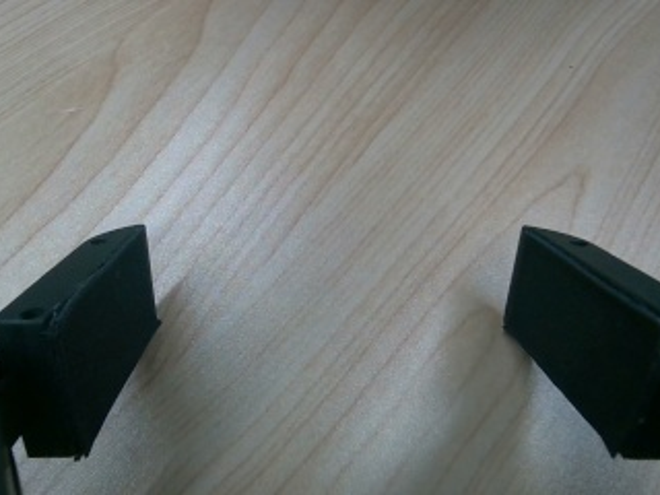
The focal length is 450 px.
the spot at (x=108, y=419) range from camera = 9.0 centimetres
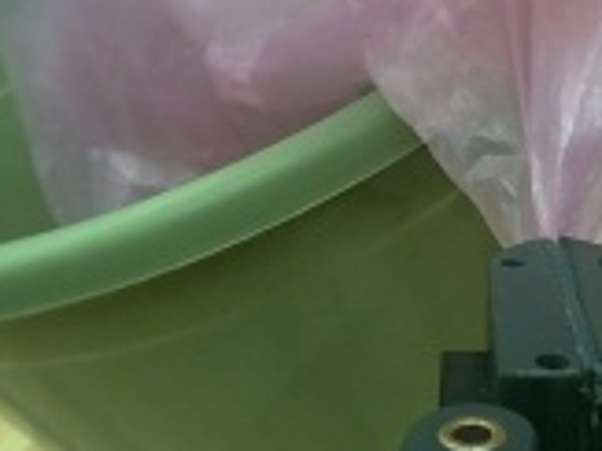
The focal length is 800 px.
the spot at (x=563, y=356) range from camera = 8.1 centimetres
